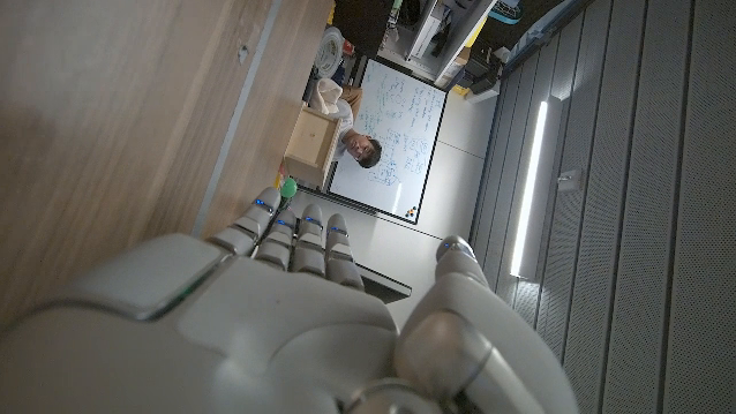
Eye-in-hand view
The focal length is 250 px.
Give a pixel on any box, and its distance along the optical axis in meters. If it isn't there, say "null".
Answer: (x=308, y=140), 0.63 metres
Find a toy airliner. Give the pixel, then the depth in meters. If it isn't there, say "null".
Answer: null
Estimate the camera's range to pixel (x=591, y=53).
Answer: 1.81 metres
